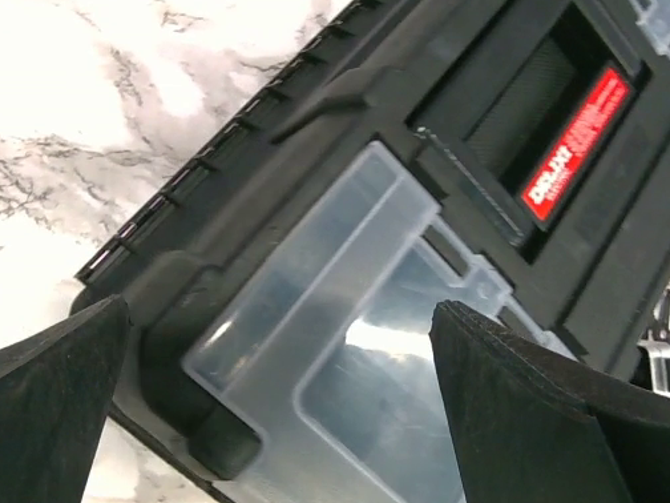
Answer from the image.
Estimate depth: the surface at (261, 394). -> 6.2 inches.
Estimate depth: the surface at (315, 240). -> 6.7 inches.
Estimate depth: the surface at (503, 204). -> 8.2 inches.
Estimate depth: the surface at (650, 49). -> 10.0 inches.
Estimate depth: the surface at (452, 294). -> 7.7 inches.
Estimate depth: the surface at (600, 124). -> 9.3 inches.
